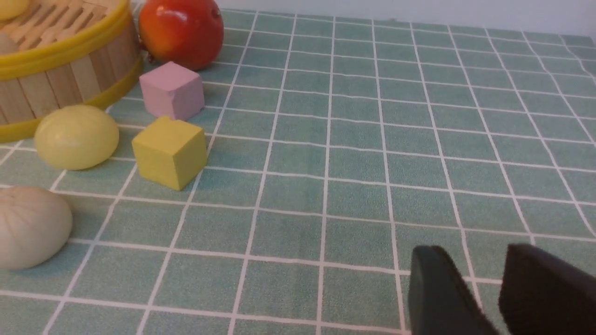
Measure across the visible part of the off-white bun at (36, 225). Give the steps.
Physical size ≈ 4.6 cm
Endpoints: (36, 187), (36, 265)
Apparent size = 265 - 187 = 78 px
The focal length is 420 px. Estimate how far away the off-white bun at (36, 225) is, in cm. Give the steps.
Depth = focal length * physical size / apparent size = 420 * 4.6 / 78 = 24.8 cm
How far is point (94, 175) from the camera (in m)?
0.308
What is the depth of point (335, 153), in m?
0.342
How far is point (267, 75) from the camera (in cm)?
42.4
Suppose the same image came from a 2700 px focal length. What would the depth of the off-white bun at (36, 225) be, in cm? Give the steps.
Depth = focal length * physical size / apparent size = 2700 * 4.6 / 78 = 159.2 cm
